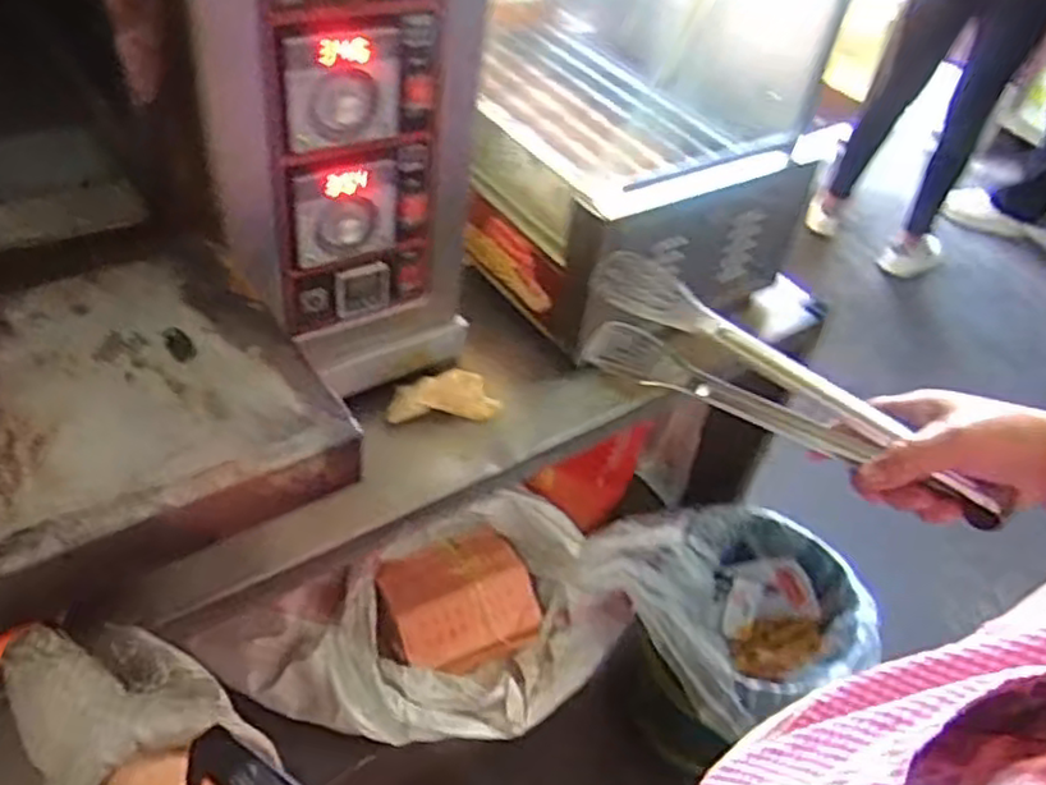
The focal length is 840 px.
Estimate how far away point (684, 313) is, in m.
0.532
